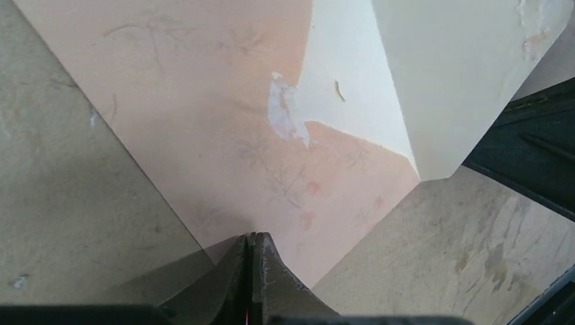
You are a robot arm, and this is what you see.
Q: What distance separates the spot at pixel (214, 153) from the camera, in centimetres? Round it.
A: Roughly 13 centimetres.
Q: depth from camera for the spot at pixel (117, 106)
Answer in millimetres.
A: 113 millimetres or so.
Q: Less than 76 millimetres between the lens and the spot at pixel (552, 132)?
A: no
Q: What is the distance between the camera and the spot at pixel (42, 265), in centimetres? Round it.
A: Somewhere near 11 centimetres.
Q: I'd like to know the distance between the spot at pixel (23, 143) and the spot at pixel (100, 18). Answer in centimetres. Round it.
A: It's about 4 centimetres.
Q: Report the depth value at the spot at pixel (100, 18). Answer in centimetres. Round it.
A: 11 centimetres.
